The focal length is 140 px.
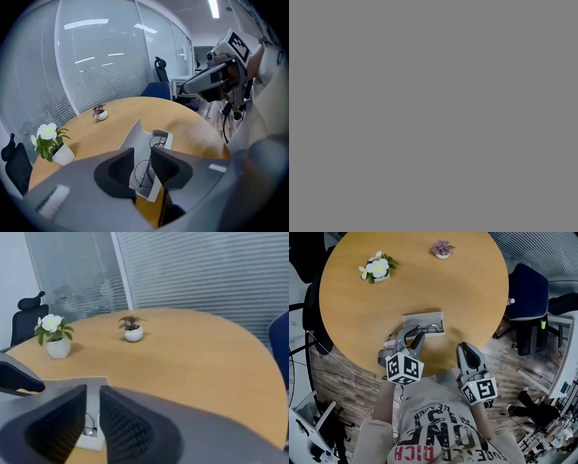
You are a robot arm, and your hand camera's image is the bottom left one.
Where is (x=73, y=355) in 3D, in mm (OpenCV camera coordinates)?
(-231, 33, 447)

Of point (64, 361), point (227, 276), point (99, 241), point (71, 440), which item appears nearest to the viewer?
point (71, 440)

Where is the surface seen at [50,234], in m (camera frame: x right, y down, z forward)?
(-0.746, -0.961, 0.792)

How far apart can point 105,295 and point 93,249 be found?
0.339 metres

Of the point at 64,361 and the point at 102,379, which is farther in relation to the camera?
the point at 64,361

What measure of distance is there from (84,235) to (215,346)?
1.020 m

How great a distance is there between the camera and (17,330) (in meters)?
1.000

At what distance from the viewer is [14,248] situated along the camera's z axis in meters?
0.866

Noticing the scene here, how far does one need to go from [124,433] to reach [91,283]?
1055mm

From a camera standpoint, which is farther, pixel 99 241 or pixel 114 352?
pixel 99 241

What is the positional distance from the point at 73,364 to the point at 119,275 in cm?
66.8

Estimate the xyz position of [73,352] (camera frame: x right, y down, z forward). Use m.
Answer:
(-0.241, 0.025, 0.465)

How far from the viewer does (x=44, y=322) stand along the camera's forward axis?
1.168 ft

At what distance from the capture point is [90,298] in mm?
1010

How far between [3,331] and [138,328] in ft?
4.873

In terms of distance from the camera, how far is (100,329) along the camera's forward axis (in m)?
0.639

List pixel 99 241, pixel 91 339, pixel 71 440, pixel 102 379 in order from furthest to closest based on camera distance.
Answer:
pixel 99 241, pixel 91 339, pixel 102 379, pixel 71 440

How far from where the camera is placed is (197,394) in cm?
27.4

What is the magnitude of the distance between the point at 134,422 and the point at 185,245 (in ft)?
2.614

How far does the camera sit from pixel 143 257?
28.32 inches

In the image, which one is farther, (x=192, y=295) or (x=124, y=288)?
(x=124, y=288)

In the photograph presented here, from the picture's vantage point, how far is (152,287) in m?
0.803

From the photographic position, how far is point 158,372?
1.119ft
